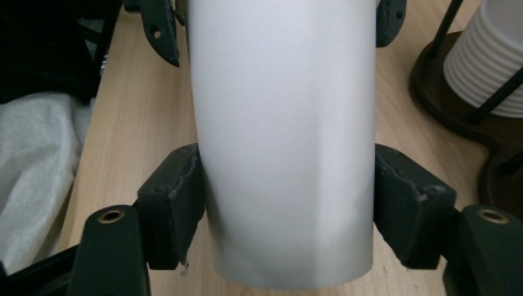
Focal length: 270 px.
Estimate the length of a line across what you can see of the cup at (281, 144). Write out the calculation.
True size: about 5.3 cm
Opposite edges: (199, 144), (374, 144)
Size in pixels = 374 - 199 = 175 px
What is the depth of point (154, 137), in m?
0.215
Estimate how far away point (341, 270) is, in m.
0.077
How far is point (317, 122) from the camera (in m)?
0.070
